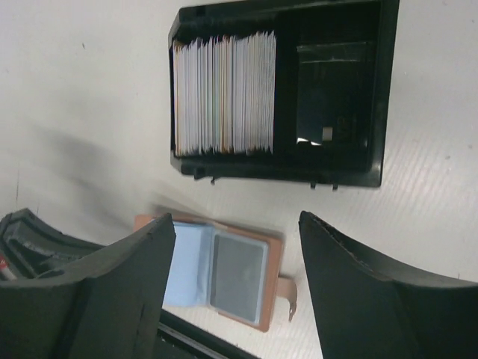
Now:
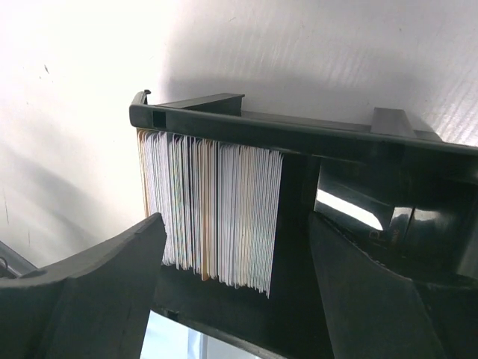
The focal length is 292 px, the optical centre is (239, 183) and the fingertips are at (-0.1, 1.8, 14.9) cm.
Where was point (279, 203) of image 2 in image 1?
[276, 69]
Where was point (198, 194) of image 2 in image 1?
[218, 82]
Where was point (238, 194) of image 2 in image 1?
[247, 73]
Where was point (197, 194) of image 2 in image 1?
[218, 82]
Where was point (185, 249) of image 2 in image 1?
[207, 130]
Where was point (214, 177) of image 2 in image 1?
[231, 65]
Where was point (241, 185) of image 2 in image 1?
[249, 65]
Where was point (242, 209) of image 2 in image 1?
[250, 84]
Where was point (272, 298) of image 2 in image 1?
[276, 149]
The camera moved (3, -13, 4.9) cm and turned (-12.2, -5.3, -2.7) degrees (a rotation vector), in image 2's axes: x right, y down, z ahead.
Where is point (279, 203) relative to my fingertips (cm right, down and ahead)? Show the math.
Same point in image 1: (276, 69)
Lens distortion: small
Without the rotation = (276, 69) rotated by (12.2, 5.3, 2.7) degrees = (318, -11)
Shift in y = -11 - 203 = -214 px
Pixels from centre = -11 - 183 = -194 px
Depth = (focal length · move down - pixels from centre · move ahead) / shift = (292 · (-13) - (-194) · 4.9) / (-214) = (-3796 - (-950.6)) / (-214) = -2845.4 / (-214) = 13.3 cm
Right of the camera = (x - centre x) · depth / focal length = (279 - 239) · 13.3 / 292 = 1.8 cm
Down from the camera = (y - centre y) · depth / focal length = (203 - 183) · 13.3 / 292 = 0.9 cm
From the fingertips = (right, down, depth) - fingertips = (1.8, 0.9, 13.3) - (-0.1, 1.8, 14.9) = (1.9, -0.9, -1.6) cm
Between the fingers? no
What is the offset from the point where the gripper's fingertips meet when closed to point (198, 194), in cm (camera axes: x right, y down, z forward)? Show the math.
Same point in image 1: (218, 82)
Lens distortion: small
Without the rotation = (218, 82) rotated by (12.2, 5.3, 2.7) degrees = (251, 6)
Shift in y = 6 - 194 = -188 px
Pixels from centre = 6 - 183 = -177 px
Depth = (focal length · move down - pixels from centre · move ahead) / shift = (292 · (-13) - (-177) · 4.9) / (-188) = (-3796 - (-867.3)) / (-188) = -2928.7 / (-188) = 15.6 cm
Right of the camera = (x - centre x) · depth / focal length = (198 - 239) · 15.6 / 292 = -2.2 cm
Down from the camera = (y - centre y) · depth / focal length = (194 - 183) · 15.6 / 292 = 0.6 cm
From the fingertips = (right, down, depth) - fingertips = (-2.2, 0.6, 15.6) - (-0.1, 1.8, 14.9) = (-2.1, -1.2, 0.7) cm
Between the fingers? maybe
